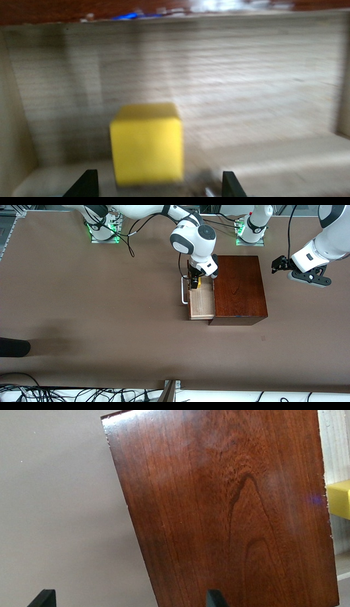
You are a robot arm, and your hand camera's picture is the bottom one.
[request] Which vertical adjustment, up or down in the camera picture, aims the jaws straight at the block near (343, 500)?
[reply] Up.
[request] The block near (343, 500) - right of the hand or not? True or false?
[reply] True.
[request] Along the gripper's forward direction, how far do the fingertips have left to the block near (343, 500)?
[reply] 9.2 inches.
